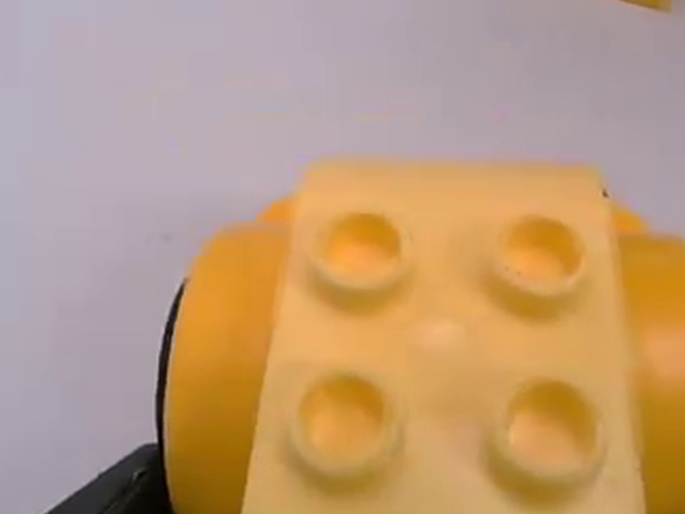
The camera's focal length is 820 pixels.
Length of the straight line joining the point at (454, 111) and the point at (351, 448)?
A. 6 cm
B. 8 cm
B.
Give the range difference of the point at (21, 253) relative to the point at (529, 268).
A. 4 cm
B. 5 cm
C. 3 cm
B.
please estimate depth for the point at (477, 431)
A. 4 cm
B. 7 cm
B.
